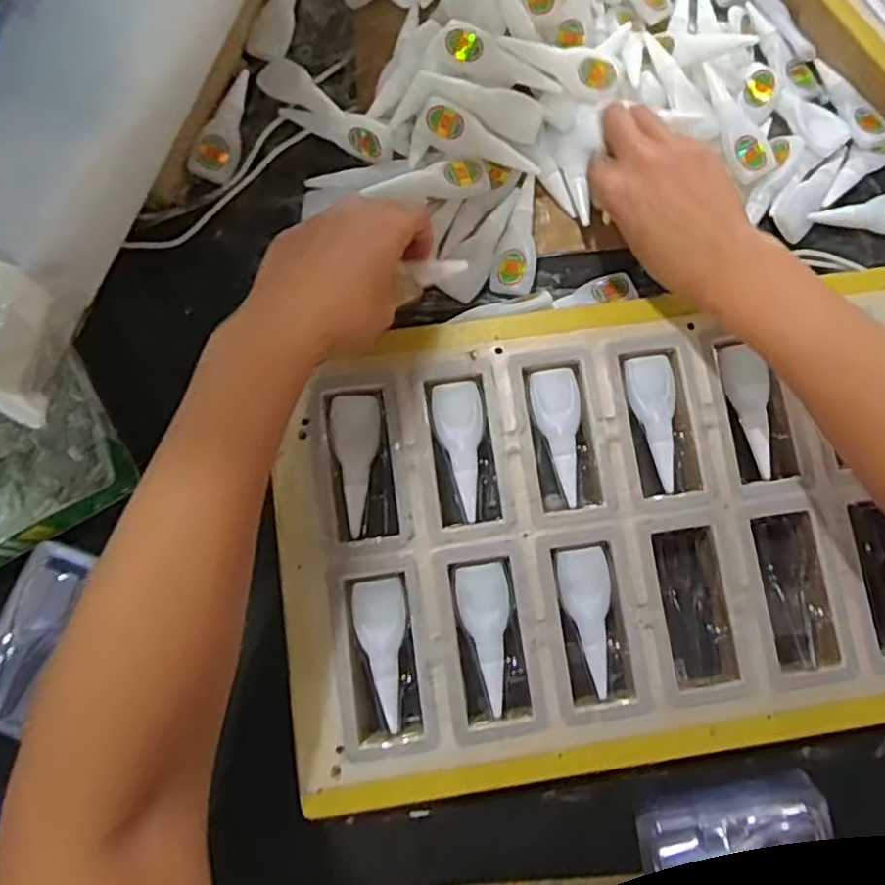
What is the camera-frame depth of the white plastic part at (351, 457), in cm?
43.0
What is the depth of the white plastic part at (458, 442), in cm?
43.6
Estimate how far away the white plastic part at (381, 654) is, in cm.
41.3
